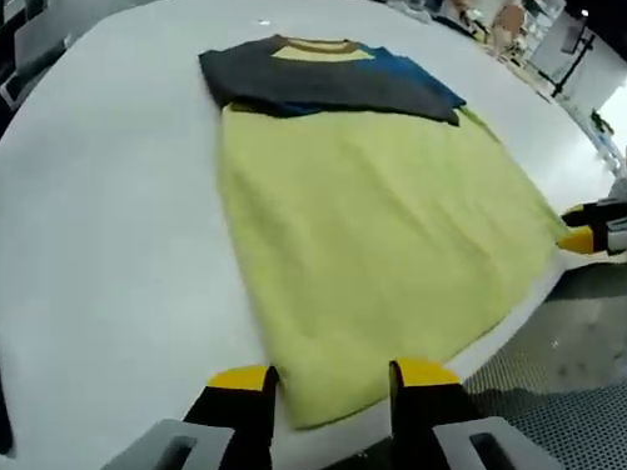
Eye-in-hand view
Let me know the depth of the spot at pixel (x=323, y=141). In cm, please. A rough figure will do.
About 21 cm
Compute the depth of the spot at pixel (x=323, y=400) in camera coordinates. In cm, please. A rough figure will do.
About 12 cm
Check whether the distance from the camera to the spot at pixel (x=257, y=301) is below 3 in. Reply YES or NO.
NO
